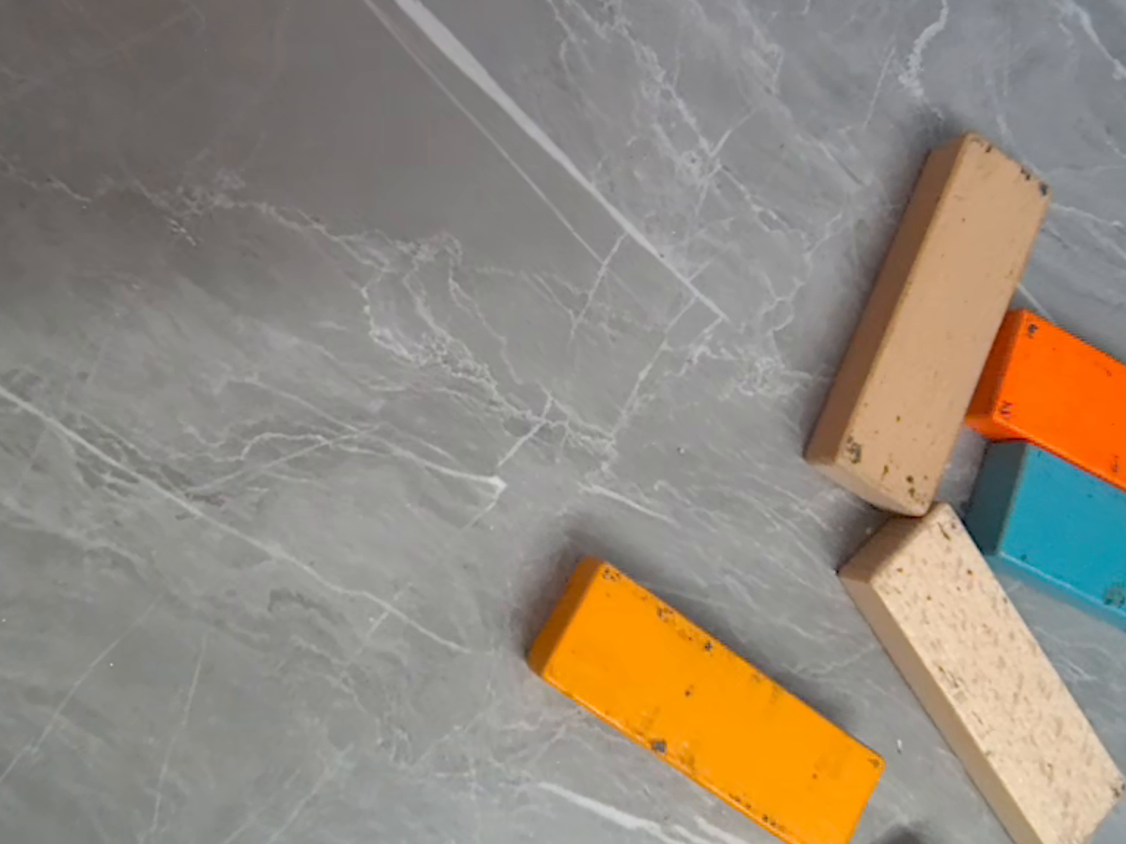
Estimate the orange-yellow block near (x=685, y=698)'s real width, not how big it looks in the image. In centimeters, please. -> I'd estimate 3 cm.
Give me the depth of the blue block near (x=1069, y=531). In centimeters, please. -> 25 cm from the camera.
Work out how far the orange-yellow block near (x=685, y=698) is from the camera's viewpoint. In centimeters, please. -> About 22 cm from the camera.
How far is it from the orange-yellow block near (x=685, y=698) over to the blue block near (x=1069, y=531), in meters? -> approx 0.11 m
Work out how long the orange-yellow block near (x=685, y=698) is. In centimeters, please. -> Around 9 cm, longest side.
